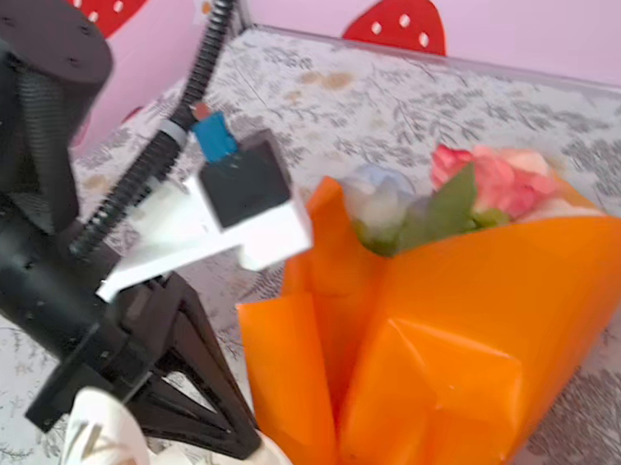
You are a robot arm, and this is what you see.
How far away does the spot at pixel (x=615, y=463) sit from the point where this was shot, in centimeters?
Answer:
Roughly 39.0 cm
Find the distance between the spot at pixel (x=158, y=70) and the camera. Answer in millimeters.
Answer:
Roughly 871 mm
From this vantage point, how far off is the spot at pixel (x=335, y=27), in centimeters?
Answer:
Roughly 83.8 cm
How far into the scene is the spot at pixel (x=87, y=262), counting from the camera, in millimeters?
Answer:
Roughly 227 mm
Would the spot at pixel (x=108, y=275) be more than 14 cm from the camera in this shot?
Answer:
Yep
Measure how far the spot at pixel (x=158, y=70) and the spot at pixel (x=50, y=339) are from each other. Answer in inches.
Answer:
Roughly 28.4 in
